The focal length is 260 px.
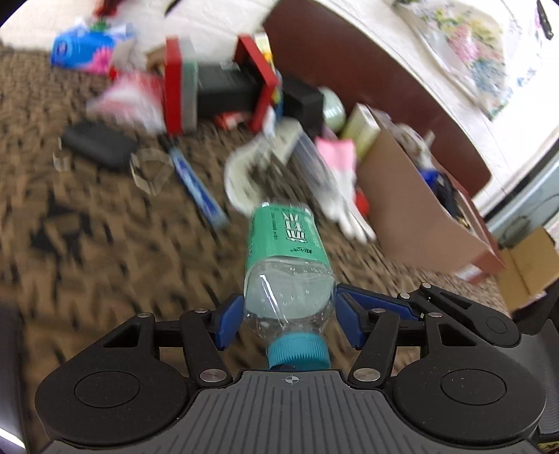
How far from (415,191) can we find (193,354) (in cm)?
37.0

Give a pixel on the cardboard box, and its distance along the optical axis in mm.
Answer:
(415, 206), 349 mm

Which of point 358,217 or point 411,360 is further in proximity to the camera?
point 358,217

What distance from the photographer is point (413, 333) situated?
0.283 ft

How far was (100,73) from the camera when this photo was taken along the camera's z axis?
0.903 feet

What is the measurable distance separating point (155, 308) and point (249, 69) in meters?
0.341

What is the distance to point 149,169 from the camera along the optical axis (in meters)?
0.231

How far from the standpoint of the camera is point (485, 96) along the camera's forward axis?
0.454 meters

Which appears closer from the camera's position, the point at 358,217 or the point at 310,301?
the point at 310,301

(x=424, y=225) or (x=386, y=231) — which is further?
(x=386, y=231)

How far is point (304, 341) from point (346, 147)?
352 millimetres

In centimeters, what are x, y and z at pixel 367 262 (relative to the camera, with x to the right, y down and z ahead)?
(10.5, 3.4, 34.1)

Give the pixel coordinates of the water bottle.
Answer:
[285,260]

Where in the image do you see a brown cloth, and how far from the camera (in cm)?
(87,244), 15.3 cm

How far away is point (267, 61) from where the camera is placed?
0.982 feet

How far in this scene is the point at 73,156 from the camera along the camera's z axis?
7.09 inches

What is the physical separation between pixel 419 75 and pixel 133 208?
61.9 cm

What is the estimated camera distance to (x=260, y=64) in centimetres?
29.4

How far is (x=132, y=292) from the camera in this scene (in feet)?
0.515

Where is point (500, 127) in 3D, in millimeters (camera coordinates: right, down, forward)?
(693, -359, 588)
